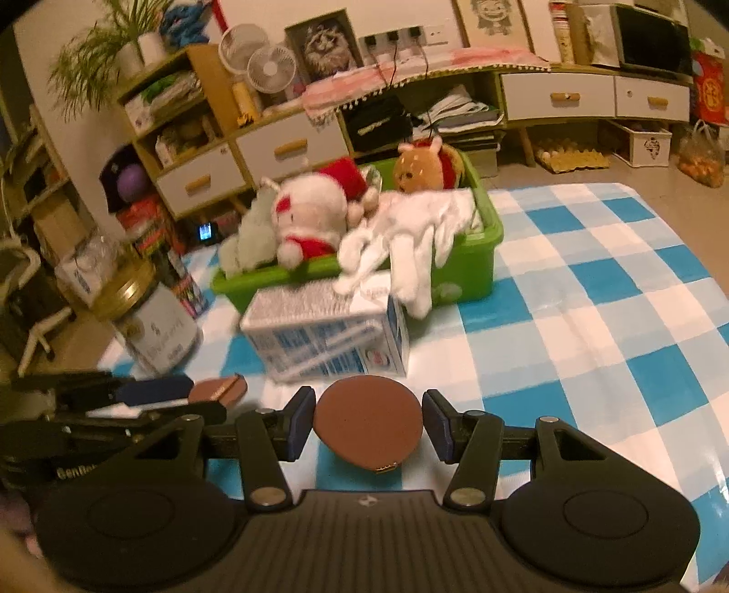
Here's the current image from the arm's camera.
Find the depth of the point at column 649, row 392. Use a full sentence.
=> The distance from the camera to the point at column 649, row 392 is 16.1 centimeters.
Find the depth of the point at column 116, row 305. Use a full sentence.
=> The distance from the camera to the point at column 116, row 305 is 24.9 centimeters.
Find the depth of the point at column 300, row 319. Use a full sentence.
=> The distance from the camera to the point at column 300, row 319 is 21.1 centimeters.
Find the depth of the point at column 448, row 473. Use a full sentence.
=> The distance from the camera to the point at column 448, row 473 is 17.5 centimeters.
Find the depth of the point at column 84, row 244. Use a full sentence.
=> The distance from the camera to the point at column 84, row 244 is 124.3 centimeters.
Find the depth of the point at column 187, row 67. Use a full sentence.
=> The distance from the camera to the point at column 187, row 67 is 81.9 centimeters.
